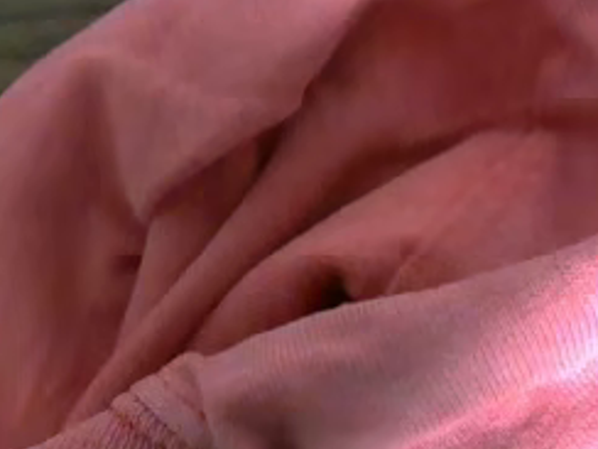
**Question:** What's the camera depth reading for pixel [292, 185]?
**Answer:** About 131 millimeters.

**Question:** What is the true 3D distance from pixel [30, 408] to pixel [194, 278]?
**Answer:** About 32 millimeters.

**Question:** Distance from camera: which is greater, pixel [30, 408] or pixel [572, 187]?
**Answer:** Pixel [572, 187].

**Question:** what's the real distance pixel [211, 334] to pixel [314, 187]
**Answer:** About 30 millimeters.

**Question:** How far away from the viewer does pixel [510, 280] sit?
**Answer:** About 118 millimeters.

